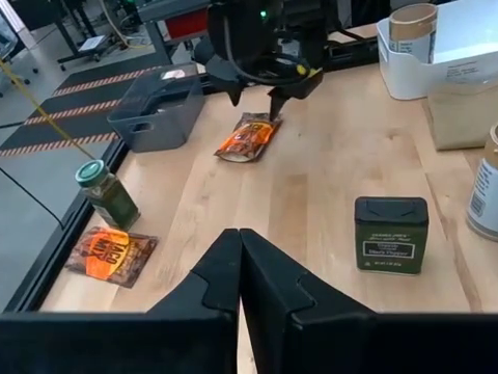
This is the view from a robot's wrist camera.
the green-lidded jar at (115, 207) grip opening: 4.9 cm.
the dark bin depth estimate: 59.7 cm.
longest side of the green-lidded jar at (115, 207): 11.5 cm.
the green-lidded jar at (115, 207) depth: 48.4 cm.
